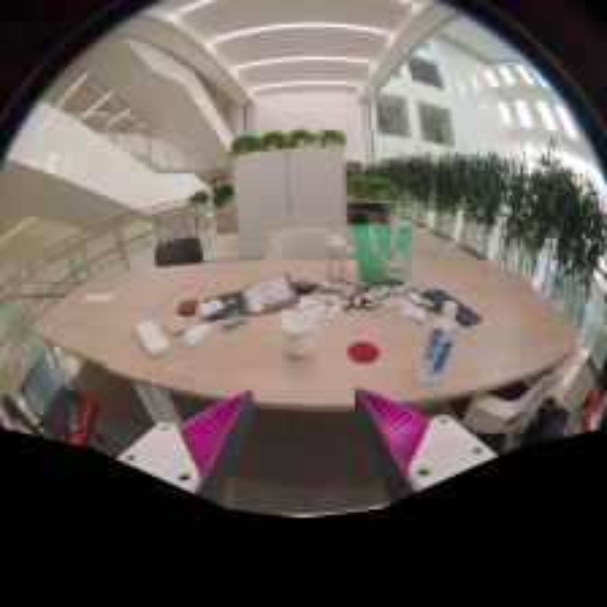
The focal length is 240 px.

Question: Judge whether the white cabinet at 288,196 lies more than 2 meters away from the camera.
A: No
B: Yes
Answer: B

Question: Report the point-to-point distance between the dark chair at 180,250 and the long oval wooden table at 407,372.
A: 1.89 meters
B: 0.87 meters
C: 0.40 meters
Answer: A

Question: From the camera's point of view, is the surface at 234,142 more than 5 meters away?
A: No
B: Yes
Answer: A

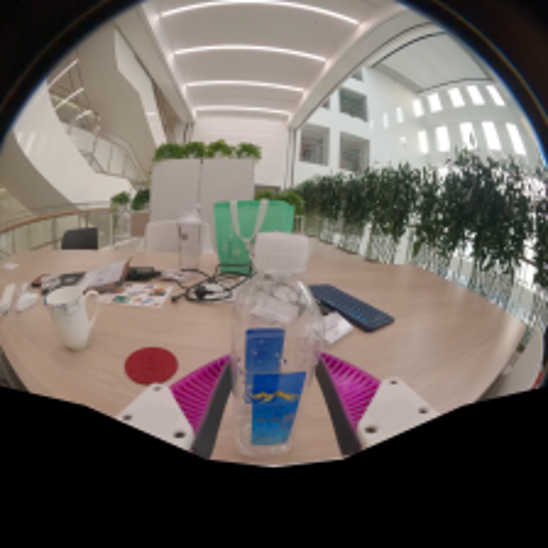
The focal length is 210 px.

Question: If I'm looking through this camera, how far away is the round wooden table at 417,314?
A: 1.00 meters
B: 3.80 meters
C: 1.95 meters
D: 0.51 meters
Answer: D

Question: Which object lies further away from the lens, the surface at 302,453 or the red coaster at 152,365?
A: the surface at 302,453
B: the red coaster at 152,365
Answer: B

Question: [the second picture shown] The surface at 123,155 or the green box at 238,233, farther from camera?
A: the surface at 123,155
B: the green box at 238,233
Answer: A

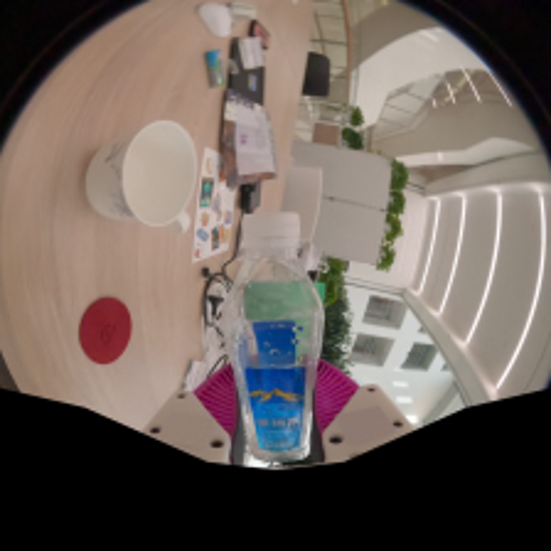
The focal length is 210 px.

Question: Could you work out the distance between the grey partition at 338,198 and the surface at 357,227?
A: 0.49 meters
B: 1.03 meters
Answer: A

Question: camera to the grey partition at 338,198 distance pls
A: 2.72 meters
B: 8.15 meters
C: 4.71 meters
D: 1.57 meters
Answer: A

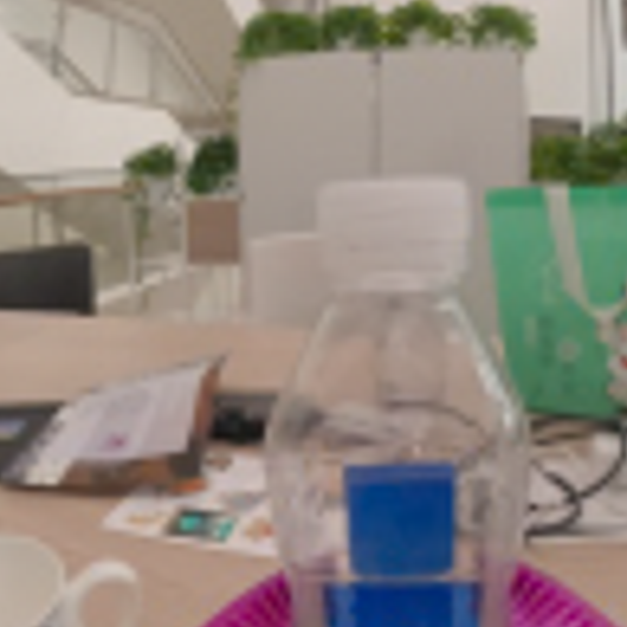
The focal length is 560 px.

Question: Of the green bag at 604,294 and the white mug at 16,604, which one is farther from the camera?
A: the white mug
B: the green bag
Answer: B

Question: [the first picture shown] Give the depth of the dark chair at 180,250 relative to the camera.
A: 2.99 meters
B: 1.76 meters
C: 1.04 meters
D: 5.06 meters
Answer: B

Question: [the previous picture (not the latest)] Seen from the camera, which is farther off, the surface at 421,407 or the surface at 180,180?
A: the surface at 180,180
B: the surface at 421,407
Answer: B

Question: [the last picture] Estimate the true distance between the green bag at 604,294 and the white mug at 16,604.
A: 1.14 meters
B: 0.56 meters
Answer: B

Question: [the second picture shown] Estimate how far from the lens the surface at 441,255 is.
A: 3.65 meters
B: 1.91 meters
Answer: B

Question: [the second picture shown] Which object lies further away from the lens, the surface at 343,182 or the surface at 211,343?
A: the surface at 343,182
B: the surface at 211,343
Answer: A

